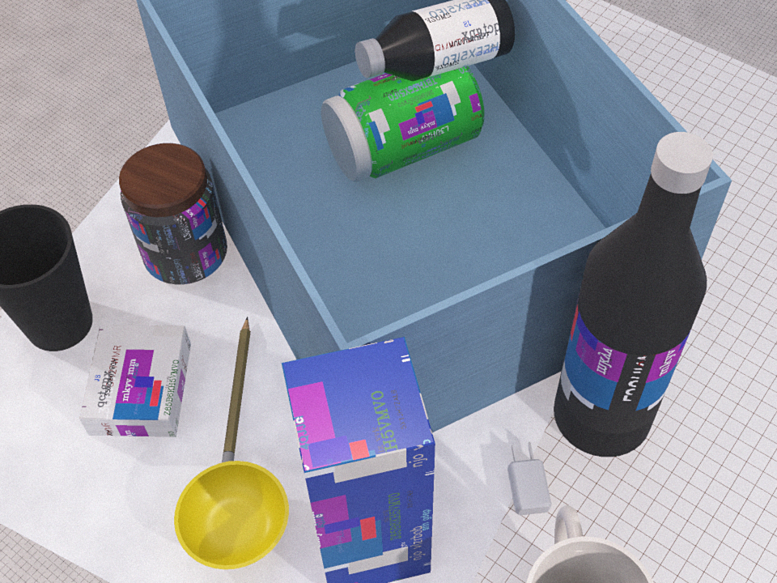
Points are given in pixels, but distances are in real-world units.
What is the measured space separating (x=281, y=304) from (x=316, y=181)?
18.4 centimetres

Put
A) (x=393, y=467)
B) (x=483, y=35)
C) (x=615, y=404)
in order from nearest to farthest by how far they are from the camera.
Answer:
(x=393, y=467)
(x=615, y=404)
(x=483, y=35)

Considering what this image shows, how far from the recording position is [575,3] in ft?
3.555

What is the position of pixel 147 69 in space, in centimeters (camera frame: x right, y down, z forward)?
(-46.1, -42.5, 199.6)

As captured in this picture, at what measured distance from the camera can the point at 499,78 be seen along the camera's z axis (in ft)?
3.245

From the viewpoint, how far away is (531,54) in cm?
91.1

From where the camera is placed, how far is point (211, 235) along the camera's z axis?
0.859 metres

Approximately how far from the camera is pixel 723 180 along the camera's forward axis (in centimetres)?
72.4

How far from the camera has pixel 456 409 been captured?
2.611ft

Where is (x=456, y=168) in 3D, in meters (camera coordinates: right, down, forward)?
(0.063, -0.113, 0.955)

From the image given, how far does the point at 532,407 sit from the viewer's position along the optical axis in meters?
0.818

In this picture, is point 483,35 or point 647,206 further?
point 483,35

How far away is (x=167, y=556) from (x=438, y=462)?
0.690 ft

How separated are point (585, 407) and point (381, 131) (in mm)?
300

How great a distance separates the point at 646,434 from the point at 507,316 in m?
0.161

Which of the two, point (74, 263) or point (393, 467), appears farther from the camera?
point (74, 263)

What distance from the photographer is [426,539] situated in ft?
2.261
